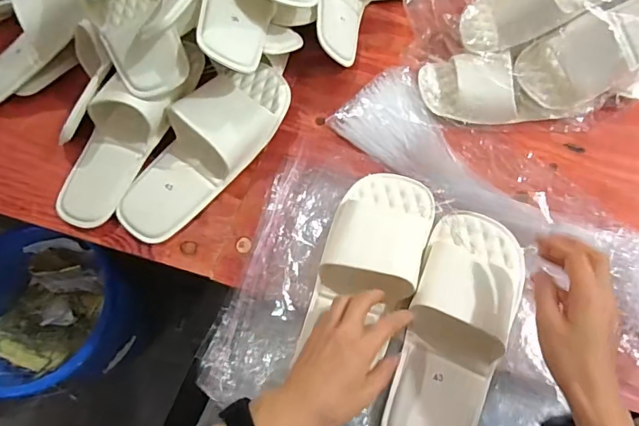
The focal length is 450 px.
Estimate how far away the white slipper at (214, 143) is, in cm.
57.1
